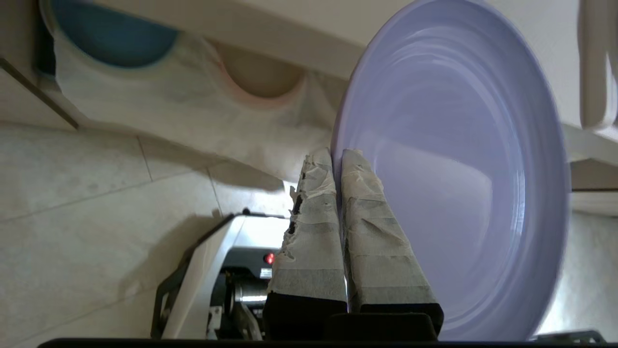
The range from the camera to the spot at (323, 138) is 786 millimeters.
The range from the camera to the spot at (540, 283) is 193 millimeters.
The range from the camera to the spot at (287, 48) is 311 millimeters.
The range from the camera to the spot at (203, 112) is 653 millimeters.
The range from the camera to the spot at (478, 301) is 187 millimeters.
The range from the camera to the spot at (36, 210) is 854 millimeters.
